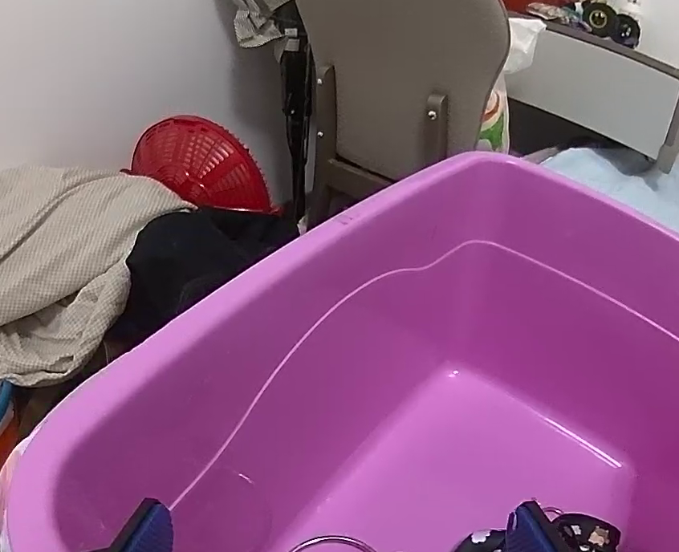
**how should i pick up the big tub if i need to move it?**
grip the rim on both sides

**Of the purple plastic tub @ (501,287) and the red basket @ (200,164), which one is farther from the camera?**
The red basket.

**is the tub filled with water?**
no, there's no water to be seen in it.

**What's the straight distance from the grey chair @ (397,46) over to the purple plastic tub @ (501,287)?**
59.9 cm.

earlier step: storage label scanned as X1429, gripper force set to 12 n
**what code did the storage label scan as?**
X1429

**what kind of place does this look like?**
it looks like a lived-in indoor room with pale walls and fabric lying around.

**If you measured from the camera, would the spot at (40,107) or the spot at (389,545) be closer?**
The spot at (389,545).

